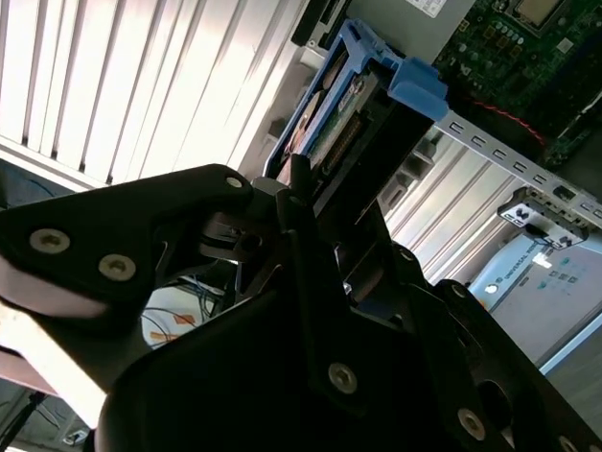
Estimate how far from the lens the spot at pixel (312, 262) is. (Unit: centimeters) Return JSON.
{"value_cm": 9.1}
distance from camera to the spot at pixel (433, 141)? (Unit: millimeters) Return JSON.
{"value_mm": 476}
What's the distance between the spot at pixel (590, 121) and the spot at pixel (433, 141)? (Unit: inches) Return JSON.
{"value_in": 6.8}
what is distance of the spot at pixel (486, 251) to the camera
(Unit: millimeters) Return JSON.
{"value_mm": 562}
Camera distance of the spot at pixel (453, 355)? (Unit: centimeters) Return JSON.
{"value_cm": 8.5}
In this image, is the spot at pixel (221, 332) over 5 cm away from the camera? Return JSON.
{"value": true}
